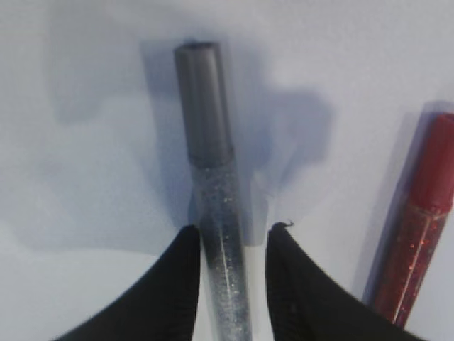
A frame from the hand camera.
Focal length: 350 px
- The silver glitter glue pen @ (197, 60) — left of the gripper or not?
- yep
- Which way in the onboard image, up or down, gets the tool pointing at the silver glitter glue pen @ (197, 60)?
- Shift up.
